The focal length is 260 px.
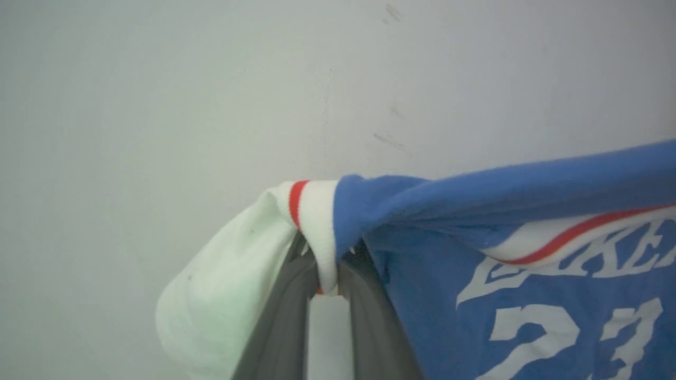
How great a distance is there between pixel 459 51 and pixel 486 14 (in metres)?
0.03

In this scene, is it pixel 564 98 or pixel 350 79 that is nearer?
pixel 350 79

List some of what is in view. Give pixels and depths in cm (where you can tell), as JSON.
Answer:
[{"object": "pale wall", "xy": [212, 105], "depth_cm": 20.8}, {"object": "white sleeve", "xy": [222, 305]}, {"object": "garment", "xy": [534, 254]}]

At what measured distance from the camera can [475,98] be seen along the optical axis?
22.2 cm

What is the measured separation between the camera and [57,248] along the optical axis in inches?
9.86

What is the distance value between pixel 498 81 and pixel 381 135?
0.355 feet

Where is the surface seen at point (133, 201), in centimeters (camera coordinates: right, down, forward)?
(-18.7, 1.6, 23.9)

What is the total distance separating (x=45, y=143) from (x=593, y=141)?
0.51m

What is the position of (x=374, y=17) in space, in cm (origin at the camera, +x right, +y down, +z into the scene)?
(2.9, -12.2, 19.0)

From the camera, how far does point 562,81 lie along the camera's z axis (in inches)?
8.93

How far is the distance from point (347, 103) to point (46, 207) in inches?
11.59

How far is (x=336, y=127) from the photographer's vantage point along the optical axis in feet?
0.73

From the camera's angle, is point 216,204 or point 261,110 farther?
point 216,204

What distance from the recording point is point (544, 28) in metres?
0.20

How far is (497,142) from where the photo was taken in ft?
0.80

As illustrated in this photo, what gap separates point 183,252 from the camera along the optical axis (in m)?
0.26

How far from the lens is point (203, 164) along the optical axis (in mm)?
232
